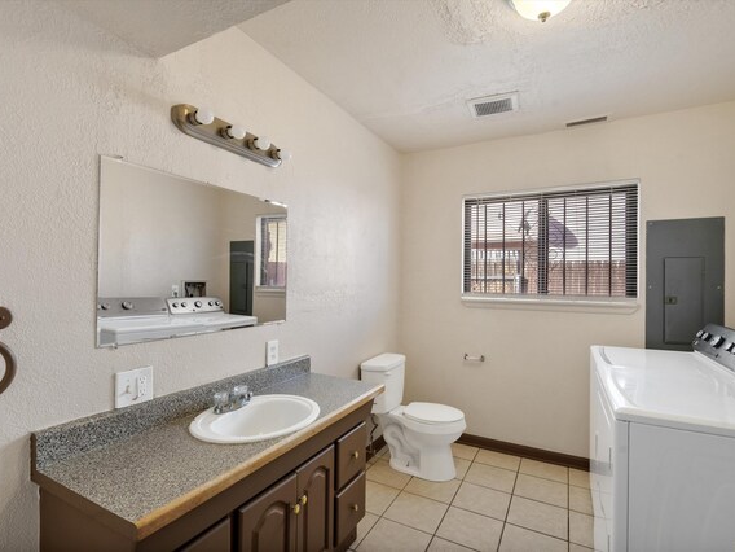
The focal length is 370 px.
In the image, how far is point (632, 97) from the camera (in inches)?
90.4

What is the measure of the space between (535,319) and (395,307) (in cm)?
111

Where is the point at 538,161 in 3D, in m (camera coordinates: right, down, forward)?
(1.31, -0.88, 2.87)

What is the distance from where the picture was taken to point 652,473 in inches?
48.6

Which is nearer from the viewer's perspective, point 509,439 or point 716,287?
point 716,287

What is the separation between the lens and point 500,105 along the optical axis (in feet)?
7.90

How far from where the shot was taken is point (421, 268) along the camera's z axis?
3.27 meters

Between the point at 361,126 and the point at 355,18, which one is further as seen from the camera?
the point at 361,126

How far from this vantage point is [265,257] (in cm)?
189

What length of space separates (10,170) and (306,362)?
4.89 feet

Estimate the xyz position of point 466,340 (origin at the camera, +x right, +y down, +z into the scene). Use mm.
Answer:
(814, 530, 3066)

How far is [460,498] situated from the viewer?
233 centimetres

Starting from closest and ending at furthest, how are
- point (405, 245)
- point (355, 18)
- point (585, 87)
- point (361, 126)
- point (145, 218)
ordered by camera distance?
point (145, 218) < point (355, 18) < point (585, 87) < point (361, 126) < point (405, 245)

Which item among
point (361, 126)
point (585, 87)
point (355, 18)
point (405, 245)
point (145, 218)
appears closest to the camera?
point (145, 218)

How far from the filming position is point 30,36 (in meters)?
1.02

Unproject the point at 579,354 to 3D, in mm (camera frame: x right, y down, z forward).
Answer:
(1526, 567, 2709)

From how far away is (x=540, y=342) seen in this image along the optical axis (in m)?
2.83

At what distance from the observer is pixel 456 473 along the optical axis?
2.60 m

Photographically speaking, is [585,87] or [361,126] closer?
[585,87]

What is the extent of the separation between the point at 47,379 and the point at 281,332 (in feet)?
3.36

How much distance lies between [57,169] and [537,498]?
2.92m

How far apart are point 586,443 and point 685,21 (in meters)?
2.54

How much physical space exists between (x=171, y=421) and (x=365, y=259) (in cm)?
171
